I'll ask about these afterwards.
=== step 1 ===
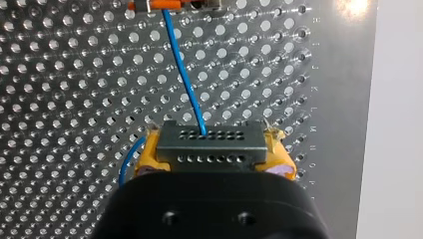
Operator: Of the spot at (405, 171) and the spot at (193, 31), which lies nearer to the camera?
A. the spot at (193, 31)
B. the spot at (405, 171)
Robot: A
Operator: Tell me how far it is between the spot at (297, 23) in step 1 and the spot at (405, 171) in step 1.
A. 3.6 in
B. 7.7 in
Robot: B
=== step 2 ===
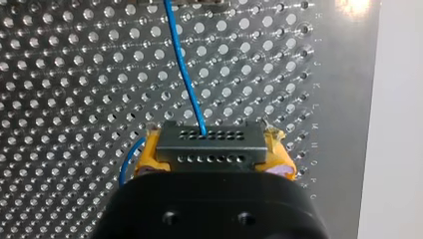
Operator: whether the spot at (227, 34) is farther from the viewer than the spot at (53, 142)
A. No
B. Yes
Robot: A
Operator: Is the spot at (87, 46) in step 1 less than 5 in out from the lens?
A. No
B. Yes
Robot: A
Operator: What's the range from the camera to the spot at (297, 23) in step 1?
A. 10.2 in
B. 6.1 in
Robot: A
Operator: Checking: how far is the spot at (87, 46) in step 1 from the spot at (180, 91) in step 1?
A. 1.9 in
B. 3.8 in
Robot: B
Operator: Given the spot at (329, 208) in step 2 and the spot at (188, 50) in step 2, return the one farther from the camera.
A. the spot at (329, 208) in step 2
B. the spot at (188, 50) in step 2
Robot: A
